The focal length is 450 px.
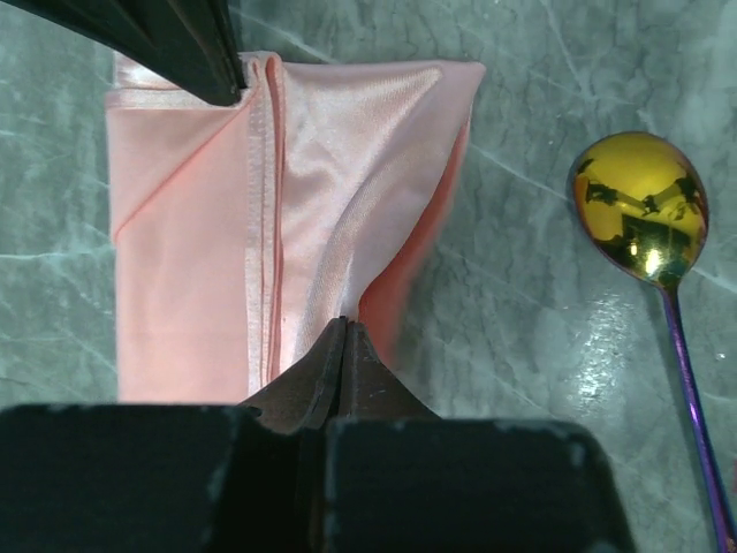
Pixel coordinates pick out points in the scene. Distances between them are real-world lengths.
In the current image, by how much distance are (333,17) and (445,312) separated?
0.425 ft

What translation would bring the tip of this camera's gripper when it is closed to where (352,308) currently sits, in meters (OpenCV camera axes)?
(0.000, -0.006, 0.039)

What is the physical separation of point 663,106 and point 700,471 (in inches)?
5.51

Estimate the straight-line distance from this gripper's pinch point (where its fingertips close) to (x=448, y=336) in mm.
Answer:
58

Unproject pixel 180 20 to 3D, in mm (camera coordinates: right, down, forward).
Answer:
(-61, -85, 146)

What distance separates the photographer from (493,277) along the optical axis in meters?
0.18

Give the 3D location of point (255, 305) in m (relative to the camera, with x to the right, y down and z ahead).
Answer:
(-0.051, 0.012, 0.206)

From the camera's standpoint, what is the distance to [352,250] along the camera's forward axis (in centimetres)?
18.5

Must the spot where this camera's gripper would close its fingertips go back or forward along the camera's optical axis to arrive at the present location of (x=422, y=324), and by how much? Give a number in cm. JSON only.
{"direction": "forward", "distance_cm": 4.3}

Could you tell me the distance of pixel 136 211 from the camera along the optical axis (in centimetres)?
20.8

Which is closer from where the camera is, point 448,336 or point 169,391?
point 448,336

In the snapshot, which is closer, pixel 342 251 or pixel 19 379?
pixel 342 251

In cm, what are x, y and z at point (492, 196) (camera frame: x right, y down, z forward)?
(5.0, -3.3, 17.8)

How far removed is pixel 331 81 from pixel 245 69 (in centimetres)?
3.9

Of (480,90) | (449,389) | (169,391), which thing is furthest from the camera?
(169,391)

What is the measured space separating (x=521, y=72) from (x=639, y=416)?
0.466ft

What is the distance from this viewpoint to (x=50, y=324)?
0.24 metres

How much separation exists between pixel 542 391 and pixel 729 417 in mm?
67

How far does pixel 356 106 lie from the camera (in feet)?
0.59

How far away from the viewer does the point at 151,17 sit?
0.15 meters

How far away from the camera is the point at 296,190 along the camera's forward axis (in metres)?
0.19

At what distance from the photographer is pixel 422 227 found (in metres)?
0.19

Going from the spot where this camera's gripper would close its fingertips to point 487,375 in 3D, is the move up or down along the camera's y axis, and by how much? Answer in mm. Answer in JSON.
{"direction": "down", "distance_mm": 22}

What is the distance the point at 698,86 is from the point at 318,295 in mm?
161

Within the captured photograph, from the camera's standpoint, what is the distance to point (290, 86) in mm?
187

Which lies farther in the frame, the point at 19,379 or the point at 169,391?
the point at 19,379

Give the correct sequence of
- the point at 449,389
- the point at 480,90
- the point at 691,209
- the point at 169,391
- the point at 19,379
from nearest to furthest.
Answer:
the point at 691,209 < the point at 480,90 < the point at 449,389 < the point at 169,391 < the point at 19,379
